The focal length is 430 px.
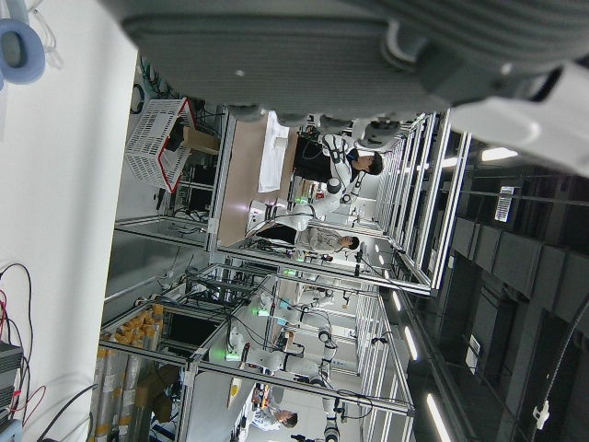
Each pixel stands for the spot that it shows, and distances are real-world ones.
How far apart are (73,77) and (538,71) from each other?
1.007m

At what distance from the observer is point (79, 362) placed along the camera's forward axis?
3.392ft

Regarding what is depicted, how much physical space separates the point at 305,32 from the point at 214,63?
0.084 ft

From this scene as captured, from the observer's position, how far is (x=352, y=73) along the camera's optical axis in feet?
0.327

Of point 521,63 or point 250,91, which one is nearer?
point 521,63

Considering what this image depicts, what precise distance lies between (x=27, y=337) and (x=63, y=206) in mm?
294

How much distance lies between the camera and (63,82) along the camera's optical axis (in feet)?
2.903

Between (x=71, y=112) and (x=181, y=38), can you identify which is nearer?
(x=181, y=38)

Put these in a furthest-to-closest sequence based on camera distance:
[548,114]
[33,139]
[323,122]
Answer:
[33,139]
[323,122]
[548,114]

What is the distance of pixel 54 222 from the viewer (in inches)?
36.47

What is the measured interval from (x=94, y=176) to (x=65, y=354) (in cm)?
42.3

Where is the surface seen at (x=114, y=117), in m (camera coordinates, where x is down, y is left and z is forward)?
(-0.240, 0.427, 1.001)

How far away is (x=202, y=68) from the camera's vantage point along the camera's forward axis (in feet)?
0.349

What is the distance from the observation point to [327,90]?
10.6 cm

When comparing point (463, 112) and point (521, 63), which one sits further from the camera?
point (463, 112)

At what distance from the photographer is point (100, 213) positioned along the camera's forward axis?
3.329ft

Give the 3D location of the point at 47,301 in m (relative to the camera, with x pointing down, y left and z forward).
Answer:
(0.183, 0.552, 0.943)

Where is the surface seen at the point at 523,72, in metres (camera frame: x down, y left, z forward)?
(-0.029, -0.044, 0.083)

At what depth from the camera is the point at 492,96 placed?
0.297ft

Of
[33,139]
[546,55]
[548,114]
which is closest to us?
[546,55]

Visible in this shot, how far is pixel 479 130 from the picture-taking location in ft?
0.354

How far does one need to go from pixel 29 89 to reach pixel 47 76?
0.047 metres
